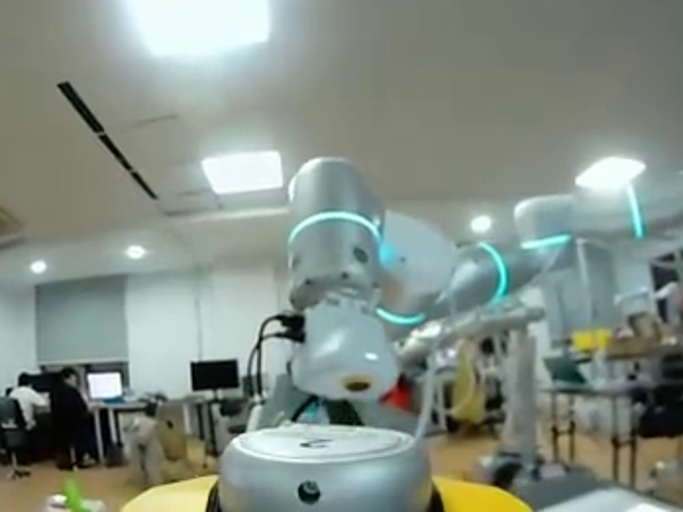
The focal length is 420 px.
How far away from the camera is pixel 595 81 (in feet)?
7.601

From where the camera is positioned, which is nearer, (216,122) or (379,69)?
(379,69)

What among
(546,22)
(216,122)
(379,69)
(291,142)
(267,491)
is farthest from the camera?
(291,142)

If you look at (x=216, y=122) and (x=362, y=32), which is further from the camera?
(x=216, y=122)

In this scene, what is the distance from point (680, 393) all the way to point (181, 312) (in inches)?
192.34

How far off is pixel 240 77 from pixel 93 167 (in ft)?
4.668

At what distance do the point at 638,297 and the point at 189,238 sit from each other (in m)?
5.233

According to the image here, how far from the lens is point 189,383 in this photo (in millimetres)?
4435

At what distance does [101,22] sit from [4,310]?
4.328m

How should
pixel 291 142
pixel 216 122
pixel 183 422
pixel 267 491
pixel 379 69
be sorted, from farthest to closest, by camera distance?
pixel 183 422 > pixel 291 142 > pixel 216 122 > pixel 379 69 > pixel 267 491

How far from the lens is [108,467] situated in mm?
3601

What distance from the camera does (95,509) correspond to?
184.3cm

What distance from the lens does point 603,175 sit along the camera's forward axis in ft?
12.515

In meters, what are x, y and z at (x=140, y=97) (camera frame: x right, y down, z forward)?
(-1.169, -0.970, 2.130)

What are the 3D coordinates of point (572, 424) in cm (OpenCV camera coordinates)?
(155.1, 108.0, 229.7)

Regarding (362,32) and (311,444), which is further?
(362,32)

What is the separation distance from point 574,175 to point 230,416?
4.547 metres

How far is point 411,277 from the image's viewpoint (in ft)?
1.571

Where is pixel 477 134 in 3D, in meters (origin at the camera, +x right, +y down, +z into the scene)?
(1.070, -0.980, 3.077)

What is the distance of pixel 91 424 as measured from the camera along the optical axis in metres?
3.895

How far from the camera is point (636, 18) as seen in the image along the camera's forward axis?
65.16 inches

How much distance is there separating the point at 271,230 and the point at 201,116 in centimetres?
203.5

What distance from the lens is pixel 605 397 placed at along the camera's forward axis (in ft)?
5.753
